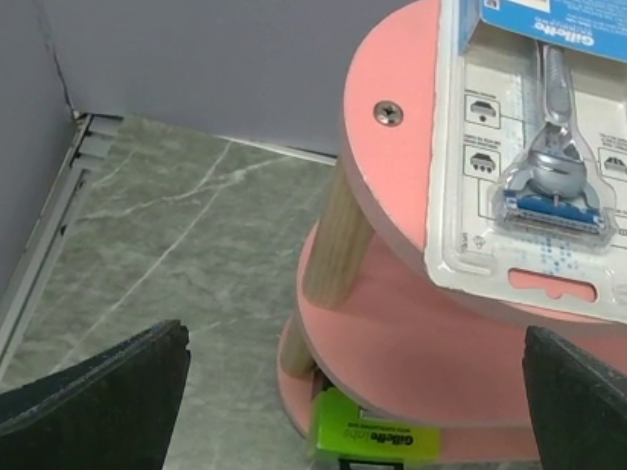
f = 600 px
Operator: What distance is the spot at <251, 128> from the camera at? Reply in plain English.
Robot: From the viewpoint of this photo, the spot at <251, 128> is 26.4 in away.
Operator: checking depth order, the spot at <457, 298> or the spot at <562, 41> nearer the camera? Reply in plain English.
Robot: Of the spot at <457, 298> and the spot at <562, 41>, nearest the camera position is the spot at <457, 298>.
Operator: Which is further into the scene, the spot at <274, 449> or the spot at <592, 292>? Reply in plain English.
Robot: Checking the spot at <274, 449> against the spot at <592, 292>, the farther from the camera turns out to be the spot at <274, 449>.
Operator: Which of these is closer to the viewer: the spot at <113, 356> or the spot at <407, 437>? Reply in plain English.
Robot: Looking at the spot at <113, 356> and the spot at <407, 437>, what sits nearer the lens is the spot at <113, 356>.
